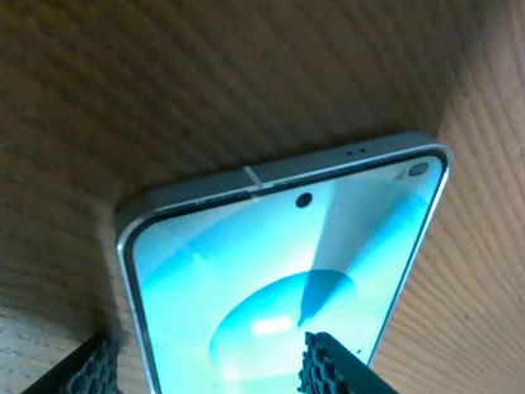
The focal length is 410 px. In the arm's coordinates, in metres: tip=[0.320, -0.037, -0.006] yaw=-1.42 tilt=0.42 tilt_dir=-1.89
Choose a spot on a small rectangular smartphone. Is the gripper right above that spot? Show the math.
Small rectangular smartphone: pixel (268, 247)
Going straight down, the gripper lands at: (199, 351)
Offset right in the picture ≈ 0.014 m
Offset up in the picture ≈ 0.028 m
Picture right, in the arm's axes = (cos(yaw), sin(yaw)) = (cos(-1.42), sin(-1.42)) = (0.150, -0.989)
Picture up, in the arm's axes = (-sin(yaw), cos(yaw)) = (0.989, 0.150)
Move = offset right × picture right + offset up × picture up = 0.014 × (0.150, -0.989) + 0.028 × (0.989, 0.150) = (0.030, -0.010) m
New position = tip + move = (0.320, -0.037) + (0.030, -0.010) = (0.350, -0.047) m
Length of the move = √(0.030² + (-0.010)²) = 0.032 m
Lined up (within 0.02 m)? 0.032 ≥ 0.02, so no
